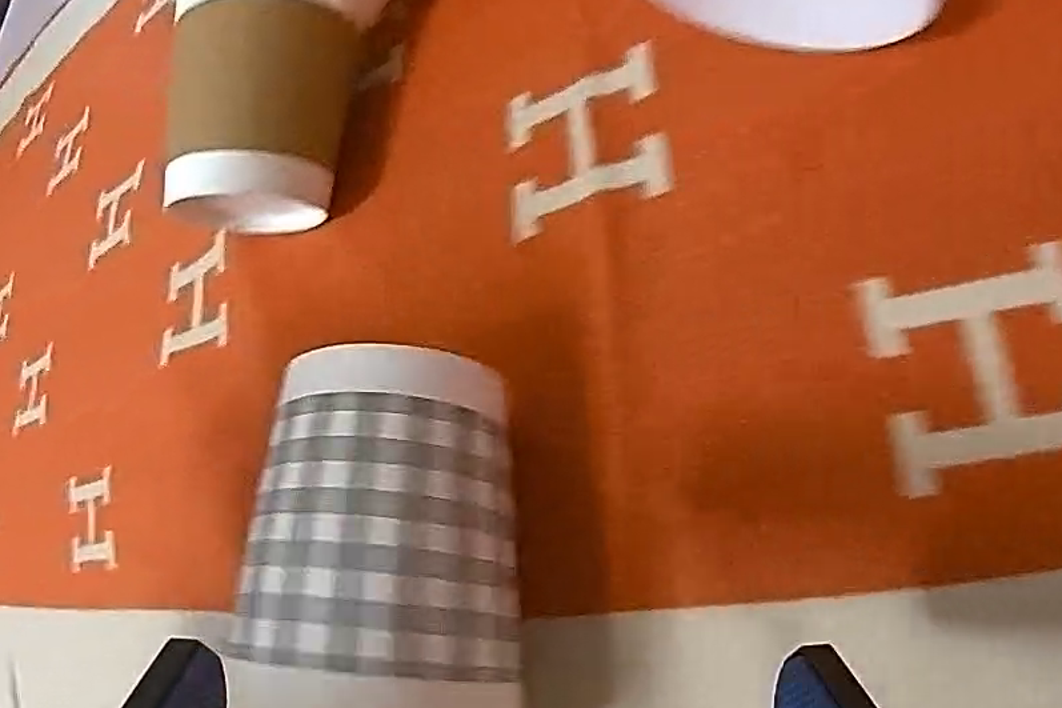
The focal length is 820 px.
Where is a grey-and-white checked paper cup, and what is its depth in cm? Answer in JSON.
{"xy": [376, 623], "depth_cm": 15.2}
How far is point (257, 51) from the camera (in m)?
0.218
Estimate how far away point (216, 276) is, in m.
0.299
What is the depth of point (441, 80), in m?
0.238
